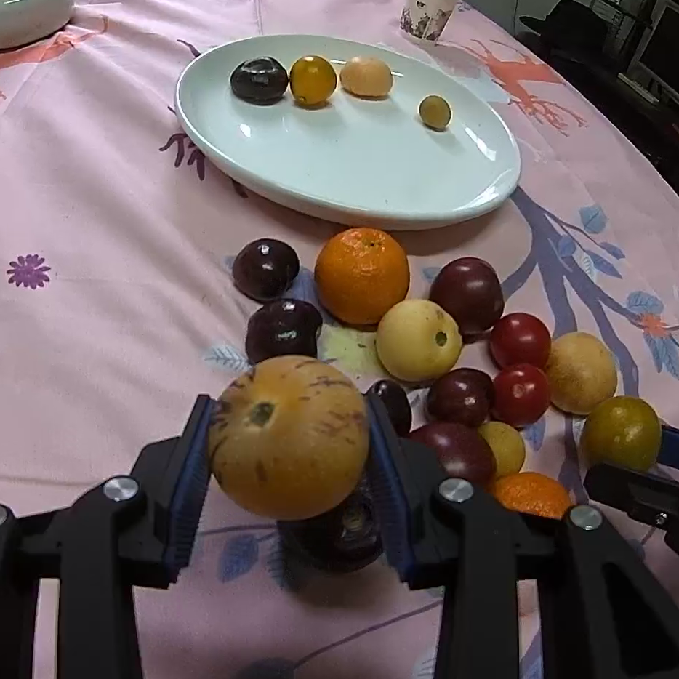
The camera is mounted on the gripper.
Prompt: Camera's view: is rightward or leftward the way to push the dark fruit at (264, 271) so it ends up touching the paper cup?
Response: rightward

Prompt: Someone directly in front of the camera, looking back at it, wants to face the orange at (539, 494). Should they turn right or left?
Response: left

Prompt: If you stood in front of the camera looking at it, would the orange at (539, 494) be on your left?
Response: yes

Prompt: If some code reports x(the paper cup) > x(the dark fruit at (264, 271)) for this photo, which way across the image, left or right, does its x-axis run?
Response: right

